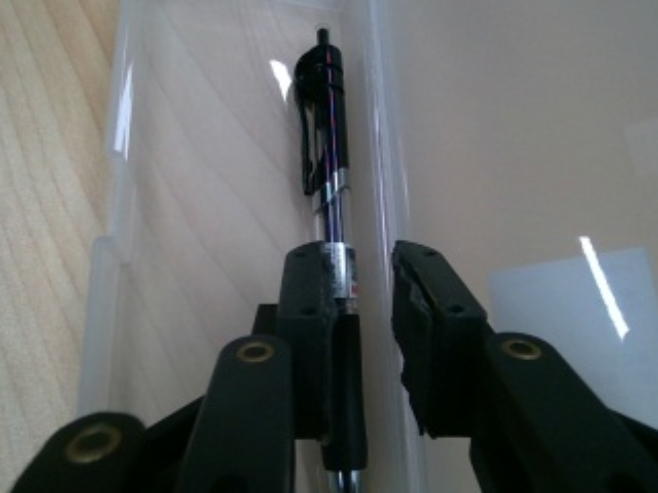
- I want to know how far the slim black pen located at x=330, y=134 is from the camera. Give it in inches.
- It's 5.3 inches away.
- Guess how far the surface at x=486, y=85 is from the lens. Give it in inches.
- The surface at x=486, y=85 sits about 6.7 inches away.
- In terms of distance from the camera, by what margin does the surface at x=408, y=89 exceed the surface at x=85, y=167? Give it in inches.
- by 1.5 inches
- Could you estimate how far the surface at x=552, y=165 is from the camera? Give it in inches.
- Roughly 6.6 inches from the viewpoint.
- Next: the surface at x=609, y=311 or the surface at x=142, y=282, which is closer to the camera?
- The surface at x=142, y=282 is in front.
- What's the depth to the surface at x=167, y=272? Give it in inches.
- That's 4.8 inches.
